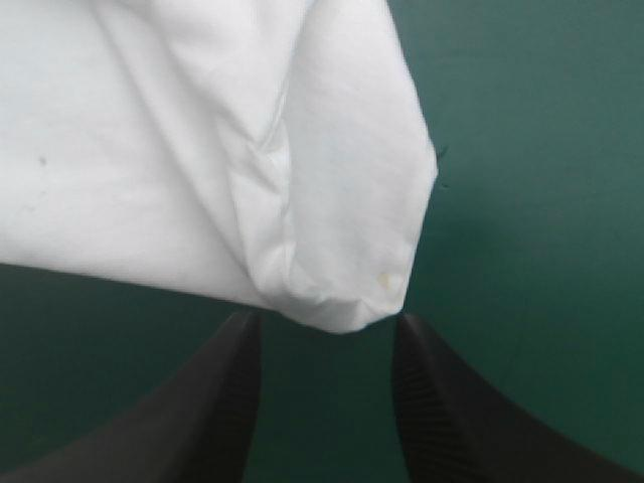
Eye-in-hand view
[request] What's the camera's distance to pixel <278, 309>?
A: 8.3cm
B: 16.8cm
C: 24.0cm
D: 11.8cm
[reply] B
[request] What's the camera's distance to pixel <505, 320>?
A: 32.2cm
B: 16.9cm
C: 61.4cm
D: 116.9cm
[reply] B
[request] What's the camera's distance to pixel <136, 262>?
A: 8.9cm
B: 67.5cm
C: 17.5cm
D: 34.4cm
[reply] C
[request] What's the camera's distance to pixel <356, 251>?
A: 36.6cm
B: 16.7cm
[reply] B
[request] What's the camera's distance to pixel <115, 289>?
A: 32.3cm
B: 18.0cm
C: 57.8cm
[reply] B
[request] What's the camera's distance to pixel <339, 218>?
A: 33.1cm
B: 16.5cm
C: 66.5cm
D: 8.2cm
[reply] B
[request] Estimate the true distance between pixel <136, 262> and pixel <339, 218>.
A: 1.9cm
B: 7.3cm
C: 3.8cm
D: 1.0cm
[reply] B
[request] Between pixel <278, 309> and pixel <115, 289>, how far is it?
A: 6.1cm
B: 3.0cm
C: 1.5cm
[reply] A
